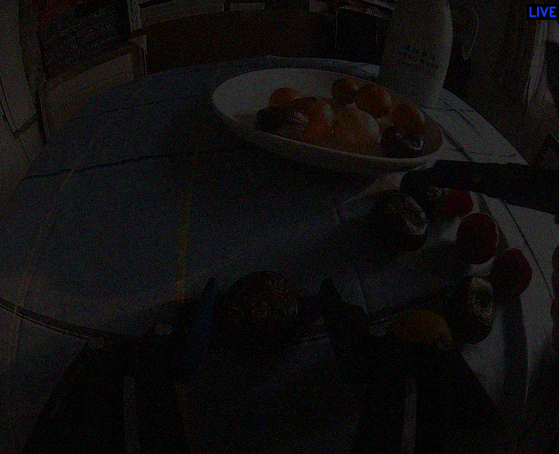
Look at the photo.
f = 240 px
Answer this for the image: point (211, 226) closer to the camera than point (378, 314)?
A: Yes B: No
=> B: No
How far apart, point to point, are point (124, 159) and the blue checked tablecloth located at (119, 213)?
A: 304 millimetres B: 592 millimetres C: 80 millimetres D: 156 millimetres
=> C: 80 millimetres
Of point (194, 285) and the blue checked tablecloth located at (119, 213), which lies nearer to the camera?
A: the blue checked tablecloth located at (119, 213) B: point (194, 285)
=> B: point (194, 285)
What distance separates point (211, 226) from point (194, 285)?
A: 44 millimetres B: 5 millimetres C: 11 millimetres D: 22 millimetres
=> A: 44 millimetres
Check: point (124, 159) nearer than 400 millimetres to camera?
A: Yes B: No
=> A: Yes
